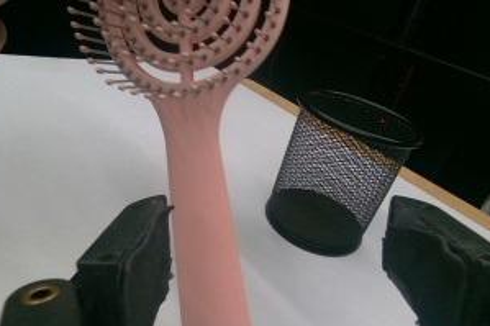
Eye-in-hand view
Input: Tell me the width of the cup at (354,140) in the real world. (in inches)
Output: Around 3.0 inches
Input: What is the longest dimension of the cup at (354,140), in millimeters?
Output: Around 127 millimeters
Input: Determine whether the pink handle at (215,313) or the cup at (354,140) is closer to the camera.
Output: The pink handle
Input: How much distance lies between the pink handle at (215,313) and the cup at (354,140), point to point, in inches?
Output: Around 5.4 inches
